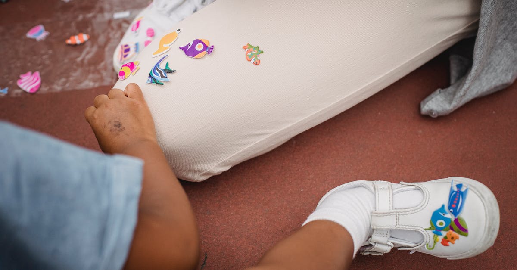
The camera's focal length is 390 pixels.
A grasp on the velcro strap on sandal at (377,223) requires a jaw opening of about 18 millimetres.
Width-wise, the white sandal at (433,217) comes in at 65 millimetres.
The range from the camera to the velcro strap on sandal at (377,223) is 347 millimetres.
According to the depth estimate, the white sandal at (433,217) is 340 millimetres from the camera.
